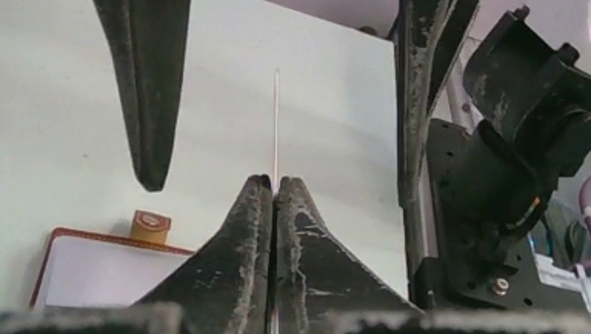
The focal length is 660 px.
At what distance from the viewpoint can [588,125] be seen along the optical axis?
16.13 inches

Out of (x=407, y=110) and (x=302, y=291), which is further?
(x=407, y=110)

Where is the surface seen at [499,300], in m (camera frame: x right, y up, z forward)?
(0.130, -0.084, 0.432)

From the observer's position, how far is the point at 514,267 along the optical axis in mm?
458

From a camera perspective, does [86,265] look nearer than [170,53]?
No

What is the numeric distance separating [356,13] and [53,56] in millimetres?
375

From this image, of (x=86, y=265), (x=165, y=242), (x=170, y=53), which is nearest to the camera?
(x=170, y=53)

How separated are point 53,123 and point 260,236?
1.225 ft

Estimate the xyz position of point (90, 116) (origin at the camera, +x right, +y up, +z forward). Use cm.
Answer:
(-14.4, 3.6, 45.9)

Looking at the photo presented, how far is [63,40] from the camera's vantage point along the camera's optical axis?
1.692 ft

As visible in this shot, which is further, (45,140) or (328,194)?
(328,194)

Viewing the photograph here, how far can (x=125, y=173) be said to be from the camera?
16.91 inches

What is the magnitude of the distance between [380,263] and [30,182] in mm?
227

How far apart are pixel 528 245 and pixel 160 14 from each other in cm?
37.6

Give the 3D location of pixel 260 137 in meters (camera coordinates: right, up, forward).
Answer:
(-0.026, 0.023, 0.502)

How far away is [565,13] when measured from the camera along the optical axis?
0.394 metres

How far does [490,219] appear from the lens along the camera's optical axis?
18.80 inches

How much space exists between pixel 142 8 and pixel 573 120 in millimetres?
314

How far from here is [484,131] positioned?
0.471 m

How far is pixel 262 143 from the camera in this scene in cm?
49.6

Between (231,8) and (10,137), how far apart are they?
0.953ft

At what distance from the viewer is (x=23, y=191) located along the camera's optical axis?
0.391 meters

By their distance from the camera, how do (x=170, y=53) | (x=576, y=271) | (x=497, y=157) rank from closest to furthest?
(x=170, y=53) < (x=497, y=157) < (x=576, y=271)
